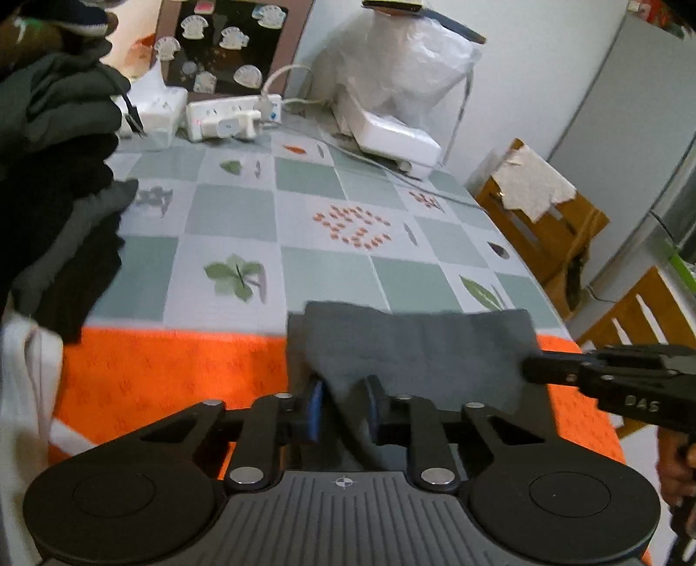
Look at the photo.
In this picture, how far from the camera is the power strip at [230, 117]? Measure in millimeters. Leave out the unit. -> 403
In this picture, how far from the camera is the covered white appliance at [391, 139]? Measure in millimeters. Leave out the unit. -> 479
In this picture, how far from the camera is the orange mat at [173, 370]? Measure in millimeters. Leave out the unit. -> 195
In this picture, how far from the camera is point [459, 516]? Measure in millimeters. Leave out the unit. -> 48
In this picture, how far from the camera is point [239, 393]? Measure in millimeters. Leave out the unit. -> 201
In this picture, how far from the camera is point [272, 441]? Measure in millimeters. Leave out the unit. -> 72
